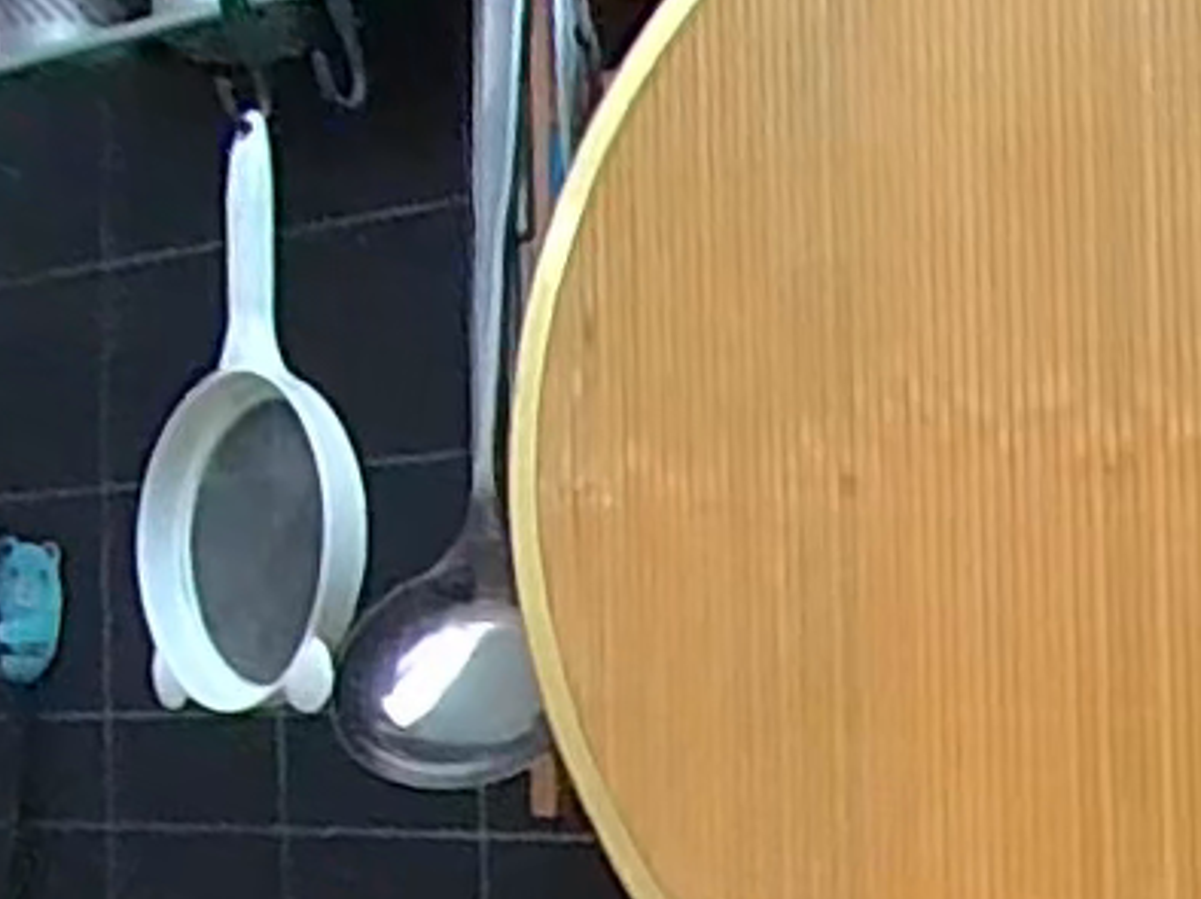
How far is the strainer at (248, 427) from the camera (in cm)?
64.1
